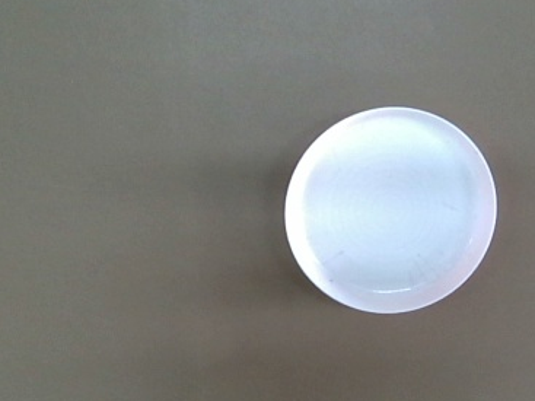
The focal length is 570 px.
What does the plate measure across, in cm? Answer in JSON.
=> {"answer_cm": 18.5}
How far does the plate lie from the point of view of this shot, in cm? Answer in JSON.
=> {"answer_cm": 50.3}
